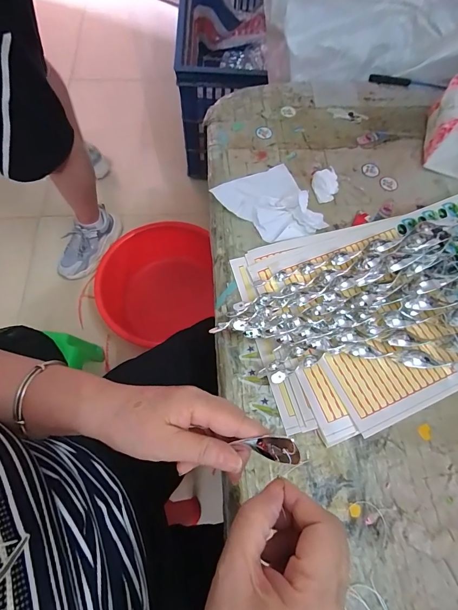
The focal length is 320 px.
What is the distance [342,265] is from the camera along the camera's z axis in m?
0.41

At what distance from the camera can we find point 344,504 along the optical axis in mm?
321

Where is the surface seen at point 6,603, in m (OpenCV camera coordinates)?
(-0.116, 0.157, 0.170)

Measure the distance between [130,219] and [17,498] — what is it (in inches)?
47.99

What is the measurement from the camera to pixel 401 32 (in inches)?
21.42

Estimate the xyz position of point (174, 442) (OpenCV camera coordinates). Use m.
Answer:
(-0.040, 0.099, 0.233)

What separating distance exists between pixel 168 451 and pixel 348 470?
205 mm

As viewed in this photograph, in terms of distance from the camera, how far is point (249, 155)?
0.50 m

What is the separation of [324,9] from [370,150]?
0.26 meters

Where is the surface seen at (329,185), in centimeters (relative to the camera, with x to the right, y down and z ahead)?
(14.3, -17.0, 45.9)

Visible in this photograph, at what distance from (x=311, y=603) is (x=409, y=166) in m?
0.56

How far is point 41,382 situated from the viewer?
0.846ft

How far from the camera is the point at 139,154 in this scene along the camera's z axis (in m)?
1.79

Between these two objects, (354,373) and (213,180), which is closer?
(354,373)

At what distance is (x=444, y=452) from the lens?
0.34 m

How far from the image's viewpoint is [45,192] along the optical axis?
3.954 feet

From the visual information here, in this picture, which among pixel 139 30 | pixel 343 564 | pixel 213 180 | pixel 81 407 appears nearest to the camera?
pixel 343 564

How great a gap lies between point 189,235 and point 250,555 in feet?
3.26

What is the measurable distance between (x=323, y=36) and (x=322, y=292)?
19.44 inches

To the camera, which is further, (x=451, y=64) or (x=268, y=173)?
(x=451, y=64)

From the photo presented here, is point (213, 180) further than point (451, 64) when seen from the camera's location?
No

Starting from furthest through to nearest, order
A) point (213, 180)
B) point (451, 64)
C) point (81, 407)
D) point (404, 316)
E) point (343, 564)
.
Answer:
point (451, 64)
point (213, 180)
point (404, 316)
point (81, 407)
point (343, 564)

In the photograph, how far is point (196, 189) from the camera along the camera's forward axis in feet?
4.80
